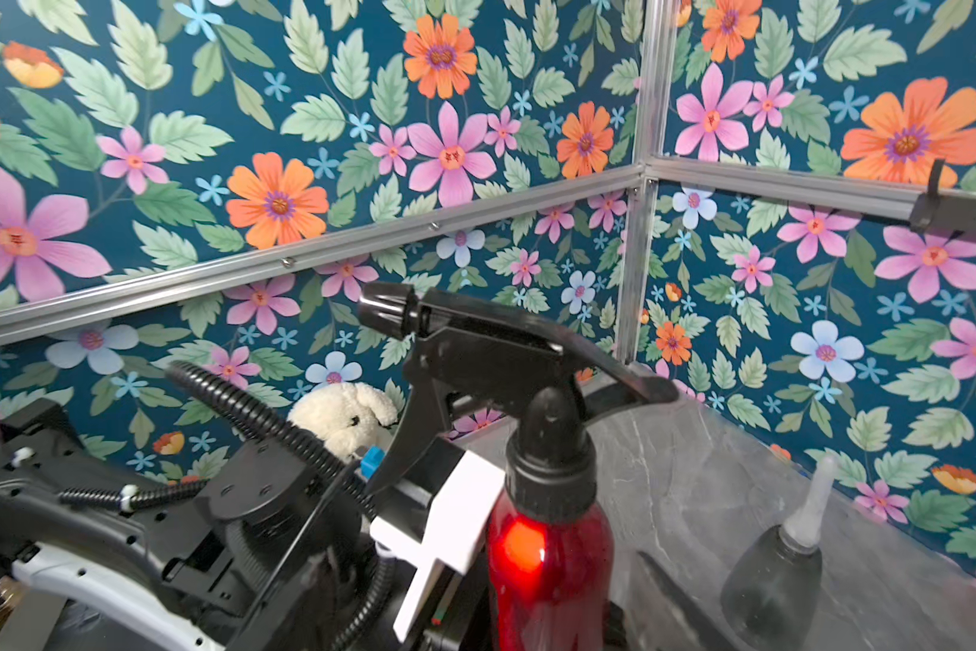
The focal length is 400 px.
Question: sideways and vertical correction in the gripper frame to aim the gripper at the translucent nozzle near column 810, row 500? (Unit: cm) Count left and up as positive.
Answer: -32.7, -20.7

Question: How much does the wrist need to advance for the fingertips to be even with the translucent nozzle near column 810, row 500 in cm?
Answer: 22.3

